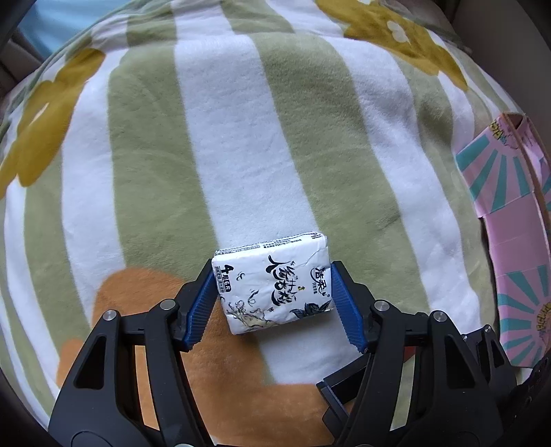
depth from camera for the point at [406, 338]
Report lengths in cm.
6.0 cm
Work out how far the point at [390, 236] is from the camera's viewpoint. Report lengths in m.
0.144 m
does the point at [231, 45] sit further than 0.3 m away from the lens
No
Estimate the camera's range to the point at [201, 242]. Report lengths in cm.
12.8 cm
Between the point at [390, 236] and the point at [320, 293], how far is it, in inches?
3.0 in
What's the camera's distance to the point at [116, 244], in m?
0.117 m
